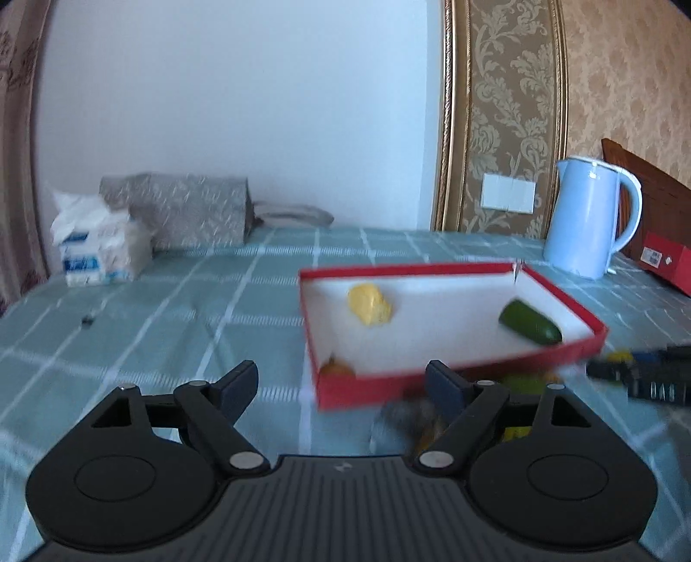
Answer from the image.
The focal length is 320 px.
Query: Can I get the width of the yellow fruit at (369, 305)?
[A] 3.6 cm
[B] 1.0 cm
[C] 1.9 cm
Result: [A] 3.6 cm
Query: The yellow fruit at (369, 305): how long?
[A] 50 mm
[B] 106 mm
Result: [A] 50 mm
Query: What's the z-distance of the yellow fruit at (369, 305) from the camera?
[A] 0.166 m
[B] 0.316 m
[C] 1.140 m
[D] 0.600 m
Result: [B] 0.316 m
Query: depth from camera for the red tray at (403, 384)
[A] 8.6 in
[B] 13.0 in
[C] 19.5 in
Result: [A] 8.6 in
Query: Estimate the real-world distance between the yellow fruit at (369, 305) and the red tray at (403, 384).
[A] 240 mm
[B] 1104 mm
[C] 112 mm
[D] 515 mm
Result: [C] 112 mm
